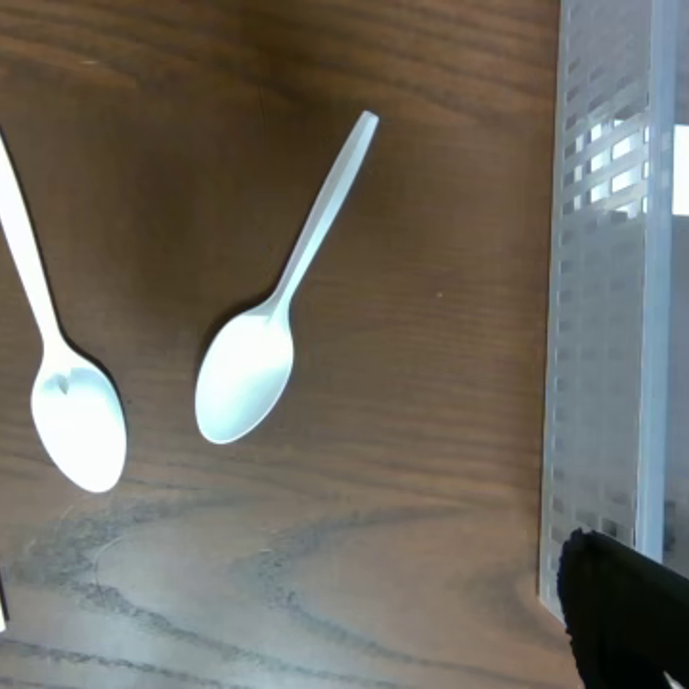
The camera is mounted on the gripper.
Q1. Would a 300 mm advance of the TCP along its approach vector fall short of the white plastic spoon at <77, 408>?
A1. Nope

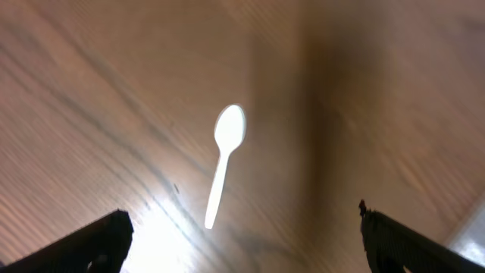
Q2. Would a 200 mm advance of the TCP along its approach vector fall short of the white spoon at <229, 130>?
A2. Yep

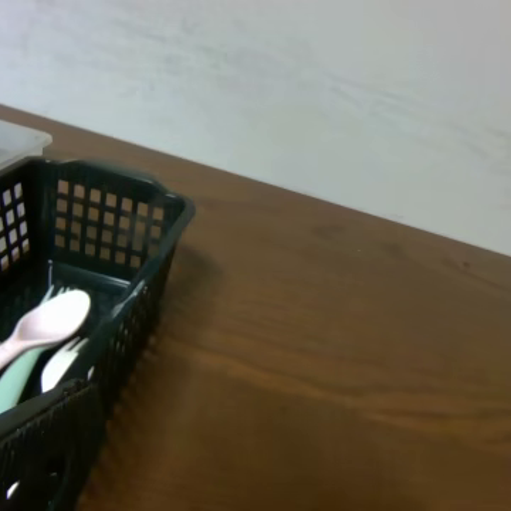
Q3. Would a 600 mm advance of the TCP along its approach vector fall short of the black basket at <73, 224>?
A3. Nope

